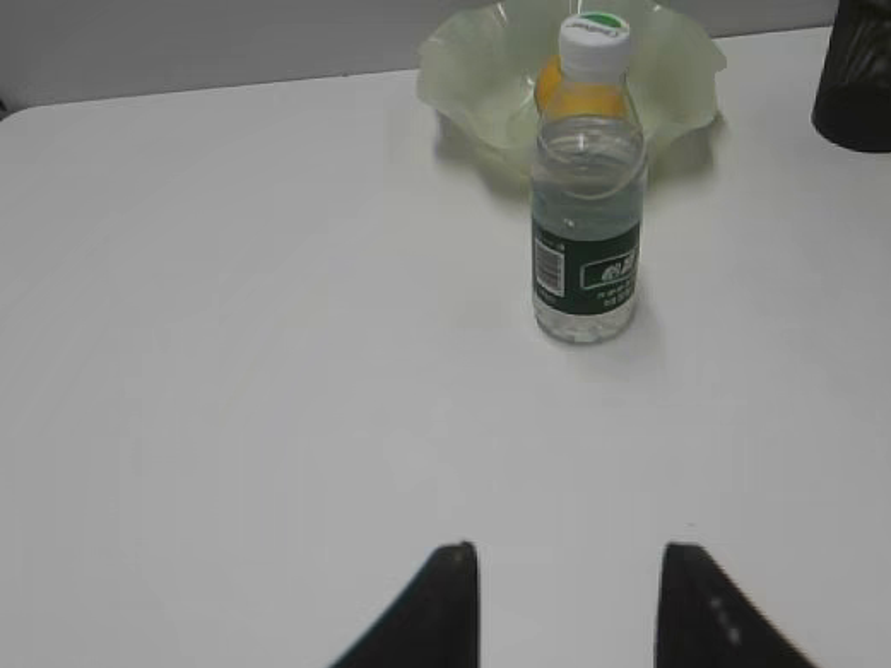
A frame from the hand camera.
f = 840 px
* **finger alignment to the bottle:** Right: 15 mm; up: 36 mm
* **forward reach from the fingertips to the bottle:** 302 mm
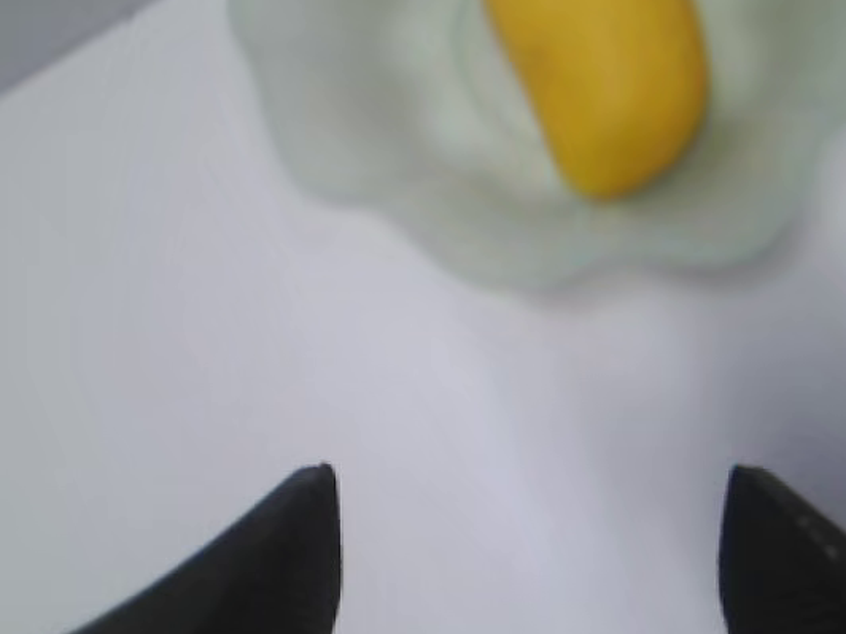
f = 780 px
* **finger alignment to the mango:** Right: 23 mm; up: 70 mm
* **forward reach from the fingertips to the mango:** 142 mm
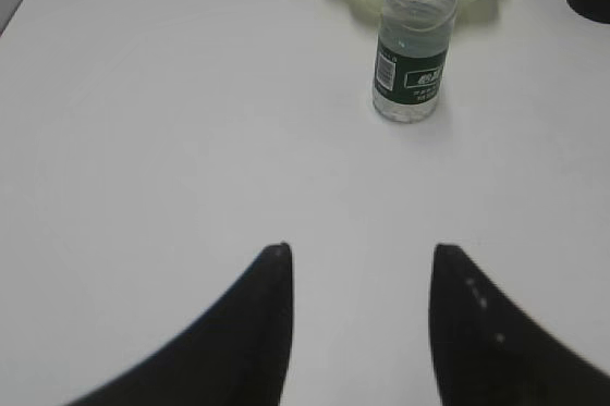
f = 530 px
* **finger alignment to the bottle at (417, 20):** Right: 46 mm; up: 16 mm
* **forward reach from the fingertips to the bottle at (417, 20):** 304 mm
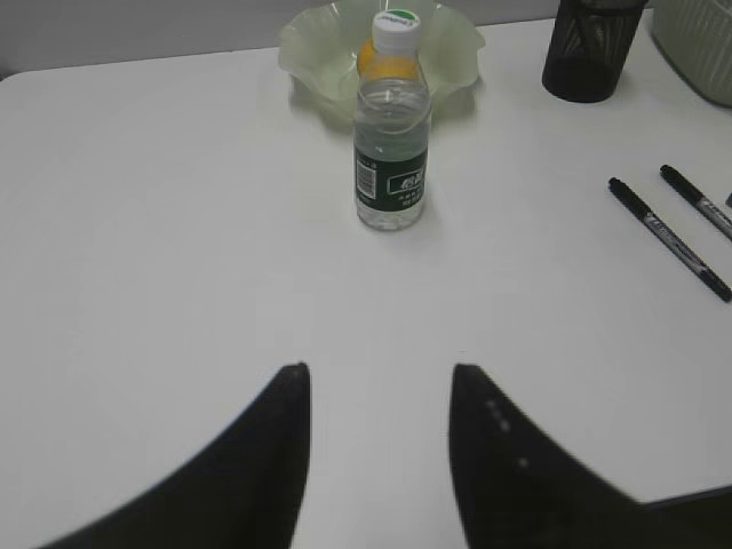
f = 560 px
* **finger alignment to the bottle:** Right: 14 mm; up: 28 mm
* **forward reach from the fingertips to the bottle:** 302 mm
